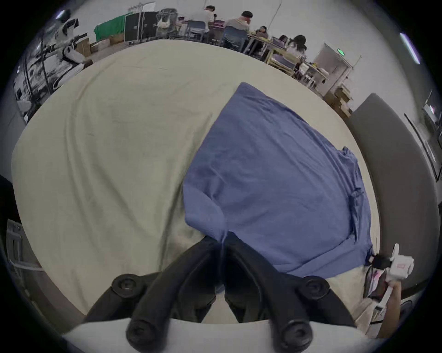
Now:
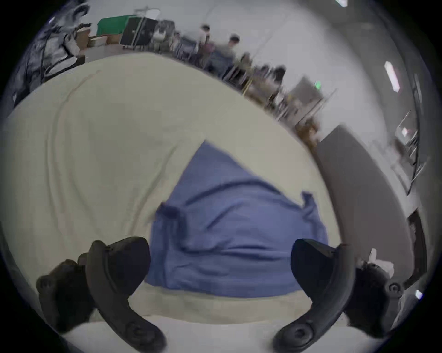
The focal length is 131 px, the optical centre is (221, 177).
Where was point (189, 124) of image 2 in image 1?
[218, 93]
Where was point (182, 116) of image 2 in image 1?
[210, 87]
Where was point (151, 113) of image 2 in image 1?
[176, 87]
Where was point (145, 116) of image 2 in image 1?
[170, 90]
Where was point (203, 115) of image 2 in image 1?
[232, 84]
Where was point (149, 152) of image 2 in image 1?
[181, 123]
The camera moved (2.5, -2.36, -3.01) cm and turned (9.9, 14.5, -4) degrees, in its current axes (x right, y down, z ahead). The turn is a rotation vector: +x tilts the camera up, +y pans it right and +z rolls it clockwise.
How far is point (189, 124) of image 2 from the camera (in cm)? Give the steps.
In image 1: (218, 93)
Lens distortion: too large to triangulate
Depth ≈ 43.8 cm
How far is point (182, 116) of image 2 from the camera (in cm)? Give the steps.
In image 1: (210, 87)
Lens distortion: too large to triangulate
Depth ≈ 44.7 cm
